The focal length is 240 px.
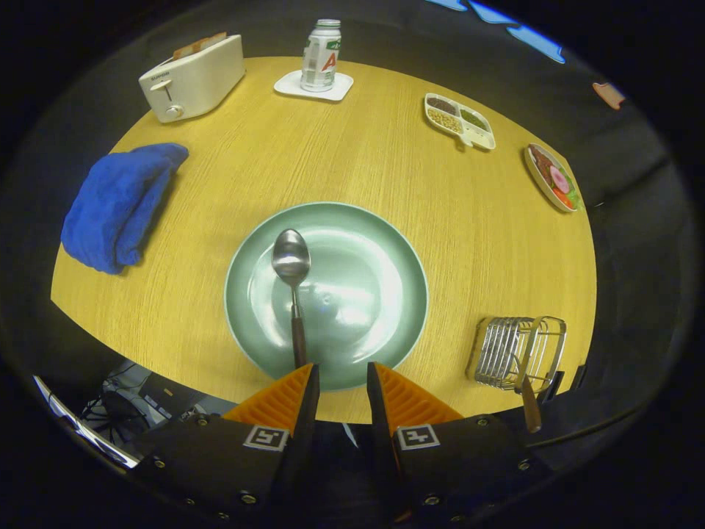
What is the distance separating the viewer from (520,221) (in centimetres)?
33.8

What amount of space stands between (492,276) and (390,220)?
0.177 meters

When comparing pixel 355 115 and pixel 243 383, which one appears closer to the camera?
pixel 243 383

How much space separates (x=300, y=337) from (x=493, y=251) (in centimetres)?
29.7

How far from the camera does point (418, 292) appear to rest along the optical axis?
0.789 feet

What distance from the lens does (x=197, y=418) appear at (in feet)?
0.198

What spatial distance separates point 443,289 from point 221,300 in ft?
0.847

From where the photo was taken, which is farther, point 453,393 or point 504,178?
point 504,178

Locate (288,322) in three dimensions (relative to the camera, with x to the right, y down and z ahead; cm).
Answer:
(-6.4, 6.7, 22.5)

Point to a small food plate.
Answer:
(551,178)

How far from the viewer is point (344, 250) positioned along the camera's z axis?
0.252m

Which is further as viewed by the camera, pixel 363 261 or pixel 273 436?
pixel 363 261

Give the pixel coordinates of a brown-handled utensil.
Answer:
(529, 407)

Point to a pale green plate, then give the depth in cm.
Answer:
(385, 308), 24.8 cm

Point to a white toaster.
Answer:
(191, 79)

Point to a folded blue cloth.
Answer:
(117, 206)

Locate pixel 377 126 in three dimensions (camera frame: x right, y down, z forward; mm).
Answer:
(42, -256, 317)

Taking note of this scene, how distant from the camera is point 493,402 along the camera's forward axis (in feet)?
0.846

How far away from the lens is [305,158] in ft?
0.904

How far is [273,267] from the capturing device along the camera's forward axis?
222 mm

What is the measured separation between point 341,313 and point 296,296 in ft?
0.165

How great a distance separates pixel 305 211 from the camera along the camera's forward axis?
0.766 feet

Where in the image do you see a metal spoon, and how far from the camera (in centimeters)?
[291,259], 22.3 centimeters
